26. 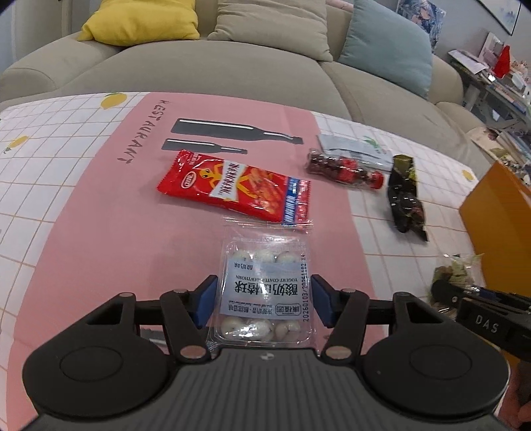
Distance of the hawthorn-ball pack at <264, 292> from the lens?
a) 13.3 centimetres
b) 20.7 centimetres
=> a
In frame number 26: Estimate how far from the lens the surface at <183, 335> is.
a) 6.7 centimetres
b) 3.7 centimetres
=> a
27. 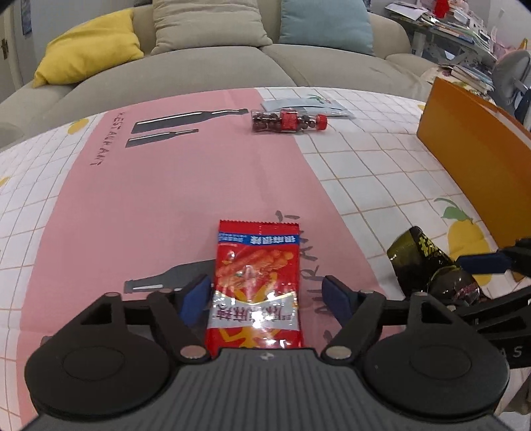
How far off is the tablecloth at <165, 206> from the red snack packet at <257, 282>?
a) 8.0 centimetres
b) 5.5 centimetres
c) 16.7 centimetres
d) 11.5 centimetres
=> d
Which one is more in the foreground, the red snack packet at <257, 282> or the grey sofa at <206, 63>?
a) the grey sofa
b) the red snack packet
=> b
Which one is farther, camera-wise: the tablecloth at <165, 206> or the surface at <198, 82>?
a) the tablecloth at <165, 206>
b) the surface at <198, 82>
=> b
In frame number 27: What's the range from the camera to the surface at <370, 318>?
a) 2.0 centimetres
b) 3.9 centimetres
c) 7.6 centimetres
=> c
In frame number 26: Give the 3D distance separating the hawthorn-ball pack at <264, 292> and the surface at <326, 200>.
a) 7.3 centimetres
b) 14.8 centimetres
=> b
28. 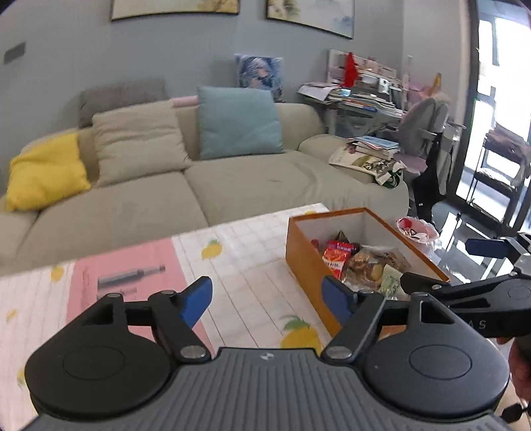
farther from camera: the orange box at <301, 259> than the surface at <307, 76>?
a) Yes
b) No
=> b
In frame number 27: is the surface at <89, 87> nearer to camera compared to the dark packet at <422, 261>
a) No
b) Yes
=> a
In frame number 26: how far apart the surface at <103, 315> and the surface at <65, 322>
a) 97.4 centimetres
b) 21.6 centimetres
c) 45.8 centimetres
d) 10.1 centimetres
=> d
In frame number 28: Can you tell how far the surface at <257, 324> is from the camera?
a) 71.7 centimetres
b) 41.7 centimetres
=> b
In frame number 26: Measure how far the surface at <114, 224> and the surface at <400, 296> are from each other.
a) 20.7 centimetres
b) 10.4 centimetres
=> a
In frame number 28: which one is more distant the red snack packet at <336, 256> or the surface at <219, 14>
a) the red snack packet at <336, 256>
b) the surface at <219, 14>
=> b
